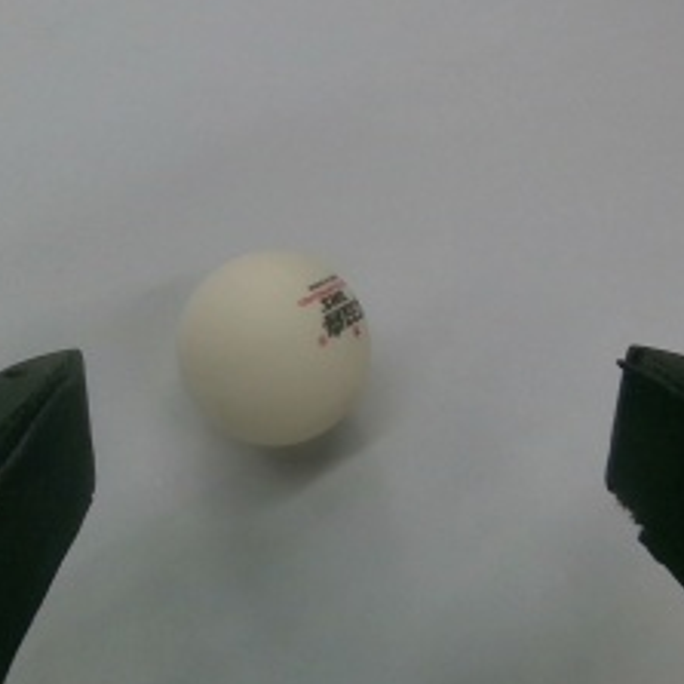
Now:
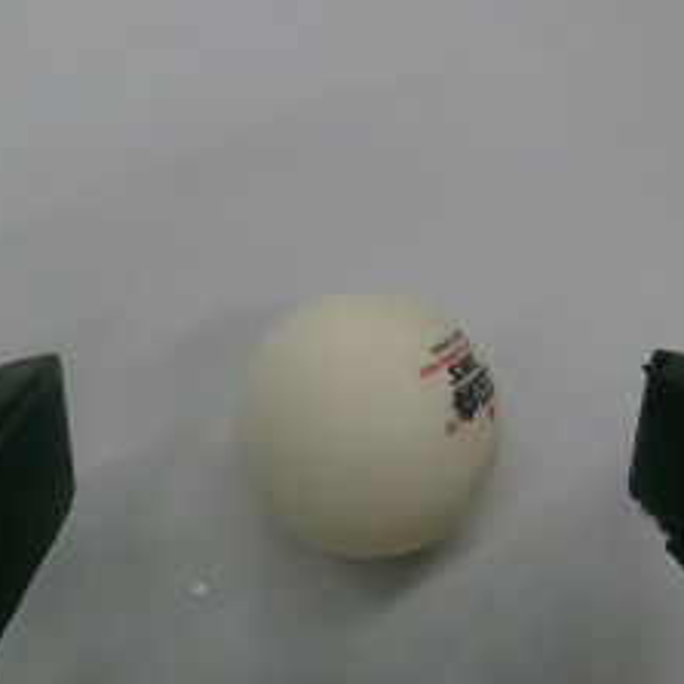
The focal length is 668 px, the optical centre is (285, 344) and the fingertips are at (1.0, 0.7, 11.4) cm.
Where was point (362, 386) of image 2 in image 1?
[260, 316]
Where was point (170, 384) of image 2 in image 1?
[132, 339]
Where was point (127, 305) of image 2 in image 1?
[97, 282]
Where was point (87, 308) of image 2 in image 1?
[66, 287]
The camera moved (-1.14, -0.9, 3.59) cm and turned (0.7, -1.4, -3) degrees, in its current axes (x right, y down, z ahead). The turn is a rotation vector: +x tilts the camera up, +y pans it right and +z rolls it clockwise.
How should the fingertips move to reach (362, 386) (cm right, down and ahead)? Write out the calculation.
Same point in image 1: (260, 316)
Lens distortion: small
Without the rotation = (260, 316) rotated by (-0.7, 1.4, 3) degrees = (278, 323)
Parallax in x = 278 - 362 = -84 px
Pixels from centre = 278 - 285 = -7 px
Depth = (focal length * move right - pixels from centre * move ahead) / parallax = (668 * (-1.14) - (-7) * 3.59) / (-84) = (-761.52 - (-25.13)) / (-84) = -736.39 / (-84) = 8.8 cm
Right of the camera = (x - centre x) * depth / focal length = (362 - 285) * 8.8 / 668 = 1.0 cm
Down from the camera = (y - centre y) * depth / focal length = (386 - 344) * 8.8 / 668 = 0.6 cm
From the fingertips = (right, down, depth) - fingertips = (1.0, 0.6, 8.8) - (1.0, 0.7, 11.4) = (0.0, -0.1, -2.6) cm
Would closing now pinch that exact spot? yes
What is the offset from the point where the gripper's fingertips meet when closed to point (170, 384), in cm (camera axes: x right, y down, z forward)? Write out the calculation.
Same point in image 1: (132, 339)
Lens distortion: small
Without the rotation = (132, 339) rotated by (-0.7, 1.4, 3) degrees = (149, 340)
Parallax in y = 340 - 384 = -44 px
Pixels from centre = 340 - 344 = -4 px
Depth = (focal length * move down - pixels from centre * move ahead) / parallax = (668 * (-0.9) - (-4) * 3.59) / (-44) = (-601.2 - (-14.36)) / (-44) = -586.84 / (-44) = 13.3 cm
Right of the camera = (x - centre x) * depth / focal length = (170 - 285) * 13.3 / 668 = -2.3 cm
Down from the camera = (y - centre y) * depth / focal length = (384 - 344) * 13.3 / 668 = 0.8 cm
From the fingertips = (right, down, depth) - fingertips = (-2.3, 0.8, 13.3) - (1.0, 0.7, 11.4) = (-3.3, 0.1, 1.9) cm
Would closing now pinch that exact spot? no
